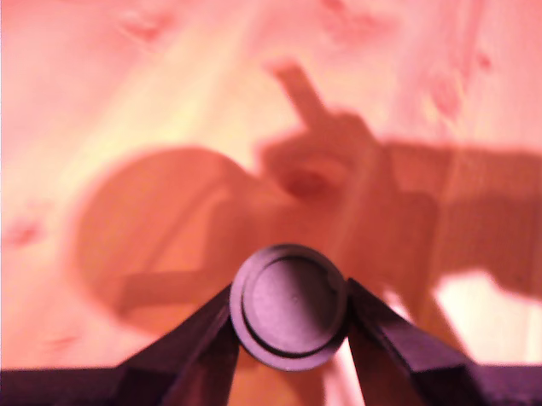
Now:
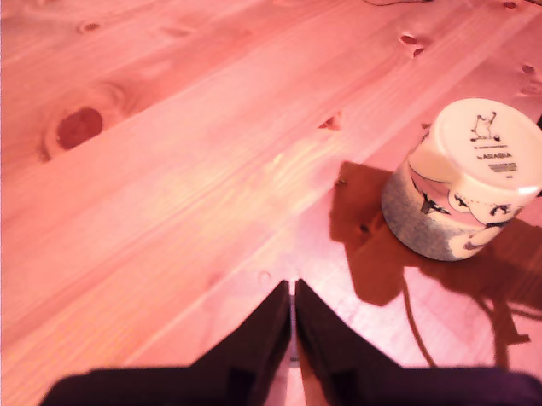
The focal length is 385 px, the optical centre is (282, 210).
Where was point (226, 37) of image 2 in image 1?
out of view
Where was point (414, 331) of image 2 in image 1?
out of view
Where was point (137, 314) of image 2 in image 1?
out of view
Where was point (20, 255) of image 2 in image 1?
out of view
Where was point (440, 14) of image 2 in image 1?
out of view
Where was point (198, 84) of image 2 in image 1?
out of view
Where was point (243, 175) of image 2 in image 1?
out of view
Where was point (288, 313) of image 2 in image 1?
on the gripper
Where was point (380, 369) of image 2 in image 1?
on the gripper
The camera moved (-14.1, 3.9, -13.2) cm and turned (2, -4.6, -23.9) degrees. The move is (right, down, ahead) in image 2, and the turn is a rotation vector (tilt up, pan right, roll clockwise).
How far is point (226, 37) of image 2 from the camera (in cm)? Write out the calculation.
Match in image 1: out of view, so can't triangulate
Estimated depth ≈ 35.2 cm
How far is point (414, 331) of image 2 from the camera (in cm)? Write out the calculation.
Match in image 1: out of view, so can't triangulate
Estimated depth ≈ 25.7 cm
